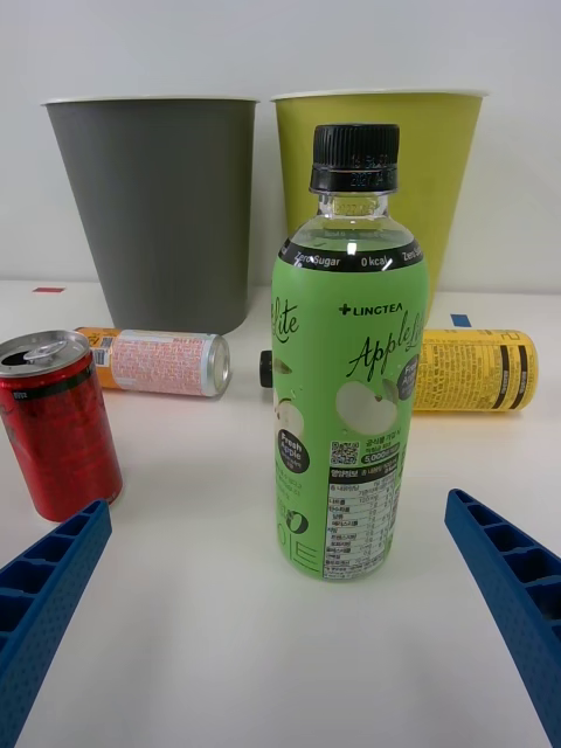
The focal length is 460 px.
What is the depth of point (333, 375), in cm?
17.2
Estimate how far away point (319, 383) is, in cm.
17.6
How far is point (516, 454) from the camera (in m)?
0.324
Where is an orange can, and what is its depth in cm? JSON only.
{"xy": [158, 360], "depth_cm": 37.1}
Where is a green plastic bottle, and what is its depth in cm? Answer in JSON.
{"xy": [344, 433], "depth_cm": 18.4}
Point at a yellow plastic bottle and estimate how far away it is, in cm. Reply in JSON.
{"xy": [473, 371], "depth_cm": 33.1}
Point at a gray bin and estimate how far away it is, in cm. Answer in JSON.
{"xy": [158, 212], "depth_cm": 40.8}
